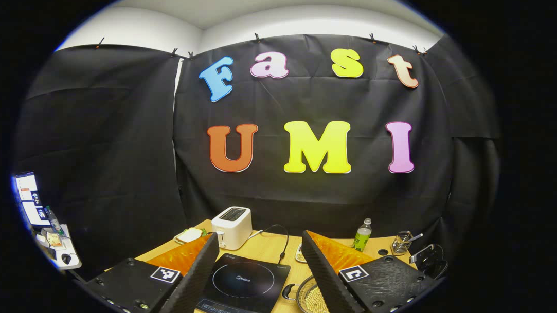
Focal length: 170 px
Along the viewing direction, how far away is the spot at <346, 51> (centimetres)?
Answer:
about 73.0 cm
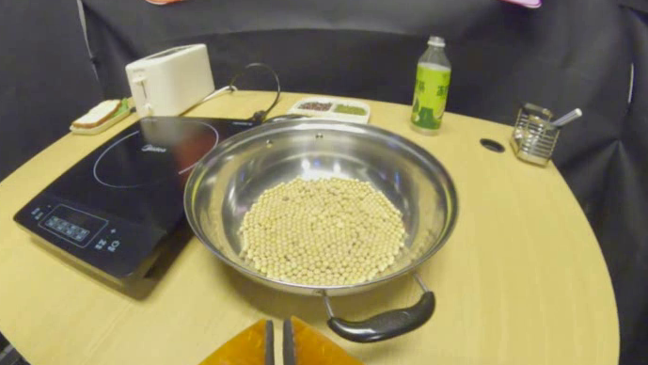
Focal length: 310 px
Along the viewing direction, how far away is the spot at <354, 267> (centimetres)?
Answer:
about 28.5 cm
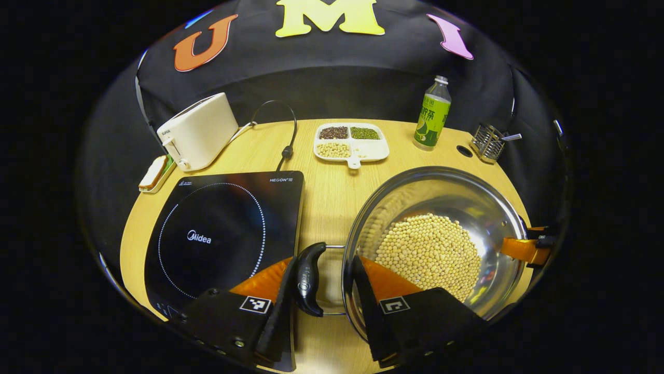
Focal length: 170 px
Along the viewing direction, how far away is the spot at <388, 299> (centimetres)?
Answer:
about 6.7 cm
